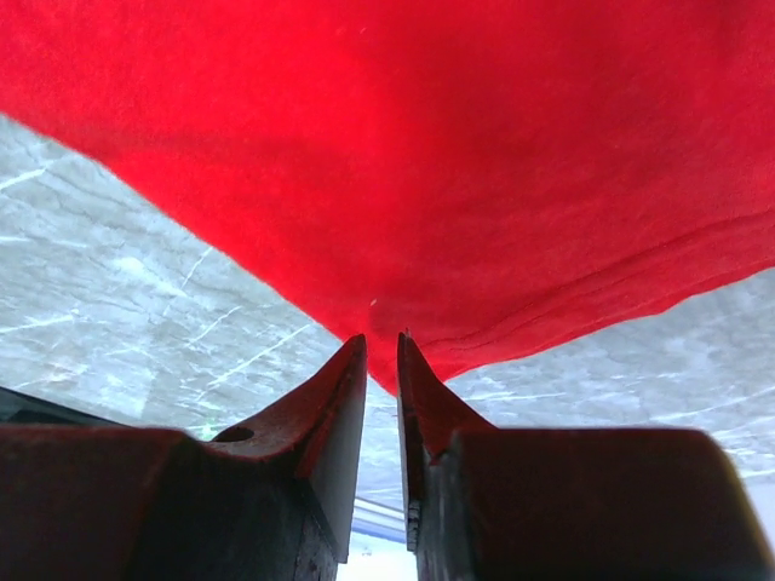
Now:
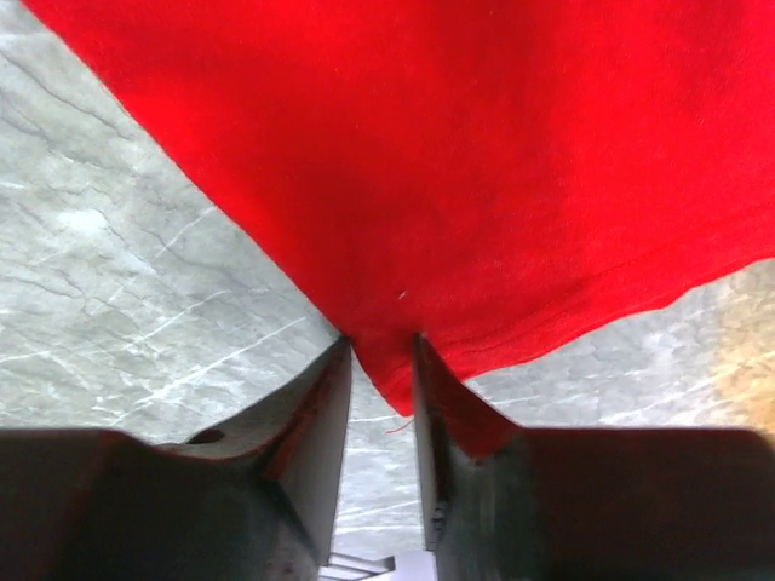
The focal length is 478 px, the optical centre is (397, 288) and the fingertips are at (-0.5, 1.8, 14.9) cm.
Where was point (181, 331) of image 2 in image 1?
[219, 334]
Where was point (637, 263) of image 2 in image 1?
[608, 273]
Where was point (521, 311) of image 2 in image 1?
[495, 316]
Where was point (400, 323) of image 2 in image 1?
[388, 327]
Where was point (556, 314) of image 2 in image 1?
[533, 318]
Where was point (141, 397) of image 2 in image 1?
[210, 380]
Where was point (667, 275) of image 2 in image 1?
[646, 284]
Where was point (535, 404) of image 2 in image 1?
[565, 401]
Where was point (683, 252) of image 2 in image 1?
[657, 262]
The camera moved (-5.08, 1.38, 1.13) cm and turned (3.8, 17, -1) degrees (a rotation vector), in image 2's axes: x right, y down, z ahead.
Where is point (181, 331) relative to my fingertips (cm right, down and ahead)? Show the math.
Same point in image 1: (219, 334)
Lens distortion: small
Without the rotation = (219, 334) rotated by (-3.8, -17, 1) degrees = (27, 373)
Parallax in x = 27 - 181 = -154 px
Pixels from centre = 27 - 397 = -370 px
Depth = (focal length · move right - pixels from centre · move ahead) / parallax = (478 · (-5.08) - (-370) · 1.13) / (-154) = (-2428.24 - (-418.1)) / (-154) = -2010.14 / (-154) = 13.1 cm
Right of the camera = (x - centre x) · depth / focal length = (181 - 397) · 13.1 / 478 = -5.9 cm
Down from the camera = (y - centre y) · depth / focal length = (331 - 288) · 13.1 / 478 = 1.2 cm
From the fingertips = (right, down, depth) - fingertips = (-5.9, 1.2, 13.1) - (-0.5, 1.8, 14.9) = (-5.4, -0.6, -1.8) cm
Would the fingertips close on that exact spot? no
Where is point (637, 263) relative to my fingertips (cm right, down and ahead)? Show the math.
Same point in image 1: (608, 273)
Lens distortion: small
Without the rotation = (608, 273) rotated by (-3.8, -17, 1) degrees = (454, 307)
Parallax in x = 454 - 637 = -183 px
Pixels from centre = 454 - 397 = 57 px
Depth = (focal length · move right - pixels from centre · move ahead) / parallax = (478 · (-5.08) - 57 · 1.13) / (-183) = (-2428.24 - 64.41) / (-183) = -2492.65 / (-183) = 13.6 cm
Right of the camera = (x - centre x) · depth / focal length = (637 - 397) · 13.6 / 478 = 6.8 cm
Down from the camera = (y - centre y) · depth / focal length = (263 - 288) · 13.6 / 478 = -0.7 cm
From the fingertips = (right, down, depth) - fingertips = (6.8, -0.7, 13.6) - (-0.5, 1.8, 14.9) = (7.3, -2.5, -1.3) cm
Would the fingertips close on that exact spot? no
